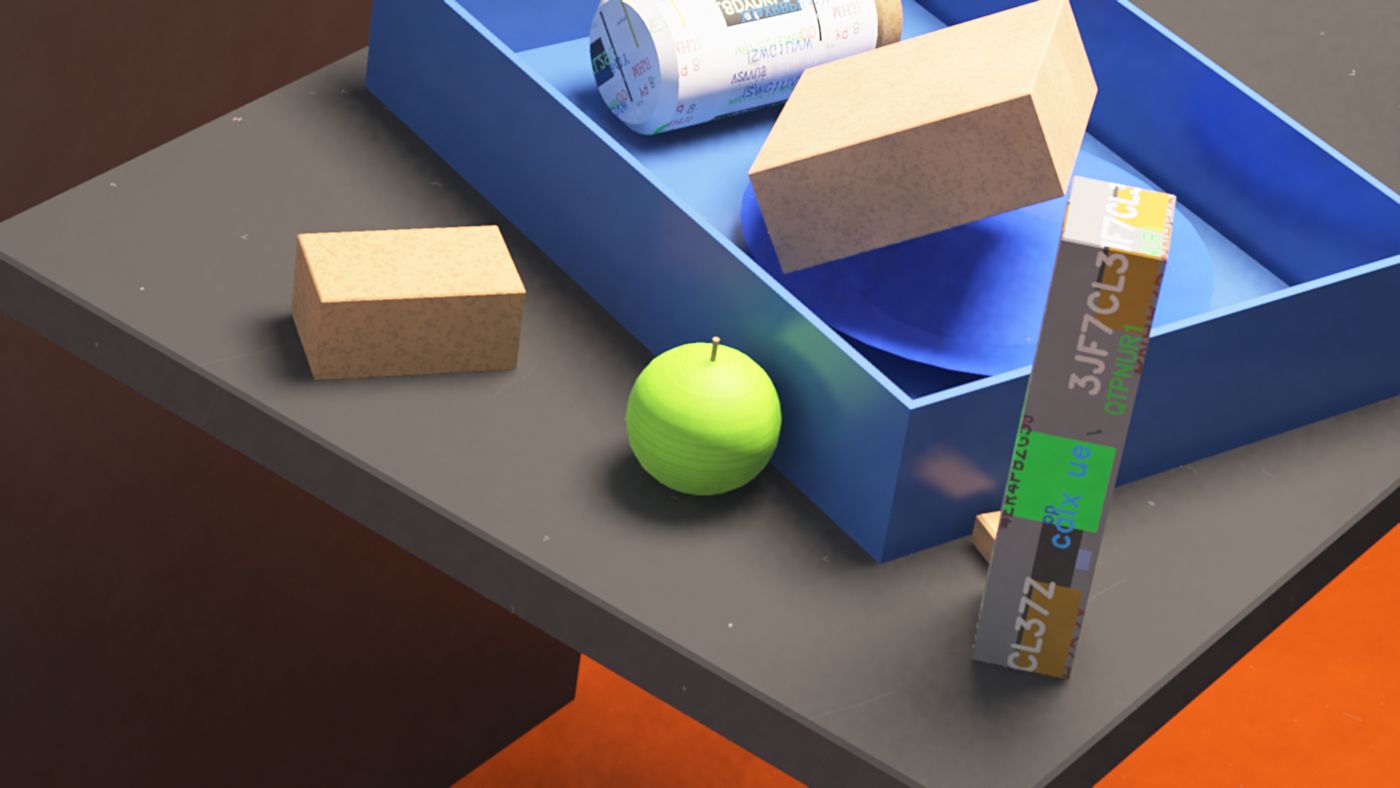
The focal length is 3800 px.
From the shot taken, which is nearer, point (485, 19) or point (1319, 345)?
point (1319, 345)

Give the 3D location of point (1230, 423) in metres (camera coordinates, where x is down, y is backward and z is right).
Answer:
(0.012, -1.588, 0.222)

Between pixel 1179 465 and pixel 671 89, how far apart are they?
0.30m

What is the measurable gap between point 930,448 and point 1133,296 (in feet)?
0.49

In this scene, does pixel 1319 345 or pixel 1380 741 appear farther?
pixel 1380 741

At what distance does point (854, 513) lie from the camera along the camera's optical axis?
1506 mm

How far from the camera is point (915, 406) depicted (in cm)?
146.0

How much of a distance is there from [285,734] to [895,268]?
757 millimetres

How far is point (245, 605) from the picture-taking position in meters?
2.19

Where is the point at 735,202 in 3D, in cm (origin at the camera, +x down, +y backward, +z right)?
(-8.6, -170.6, 1.6)

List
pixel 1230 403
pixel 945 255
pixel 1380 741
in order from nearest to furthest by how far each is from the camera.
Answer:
pixel 1230 403
pixel 945 255
pixel 1380 741

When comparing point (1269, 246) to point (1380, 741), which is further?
point (1380, 741)

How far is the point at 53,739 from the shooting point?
2094 mm

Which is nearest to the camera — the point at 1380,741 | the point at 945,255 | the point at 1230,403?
the point at 1230,403

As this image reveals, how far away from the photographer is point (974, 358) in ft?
5.25

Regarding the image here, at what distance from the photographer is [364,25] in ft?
6.68

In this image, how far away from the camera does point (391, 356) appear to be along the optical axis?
61.28 inches

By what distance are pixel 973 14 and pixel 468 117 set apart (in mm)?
296

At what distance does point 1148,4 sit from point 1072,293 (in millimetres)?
594

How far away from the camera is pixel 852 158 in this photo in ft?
5.13

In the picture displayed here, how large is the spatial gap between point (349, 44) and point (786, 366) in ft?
1.92

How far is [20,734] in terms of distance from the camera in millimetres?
2065

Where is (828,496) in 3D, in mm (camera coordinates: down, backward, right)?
(41, -1518, 51)
